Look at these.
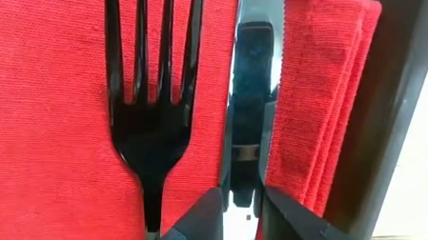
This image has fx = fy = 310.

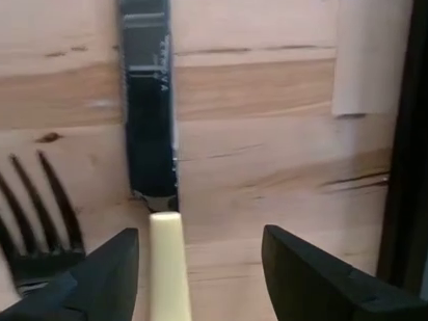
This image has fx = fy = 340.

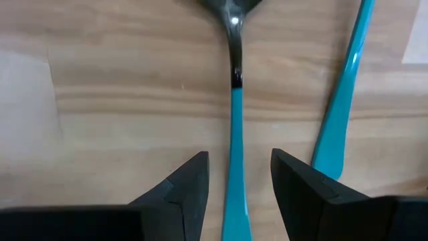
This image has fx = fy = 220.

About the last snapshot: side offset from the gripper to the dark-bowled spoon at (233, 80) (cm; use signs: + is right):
-0.4
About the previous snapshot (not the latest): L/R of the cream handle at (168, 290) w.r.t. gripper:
left
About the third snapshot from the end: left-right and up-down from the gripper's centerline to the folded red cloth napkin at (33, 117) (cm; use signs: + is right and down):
[-6.5, -3.1]
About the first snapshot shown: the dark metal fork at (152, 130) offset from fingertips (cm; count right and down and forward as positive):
[-3.0, -2.5, 0.0]
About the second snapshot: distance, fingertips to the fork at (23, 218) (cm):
5.6
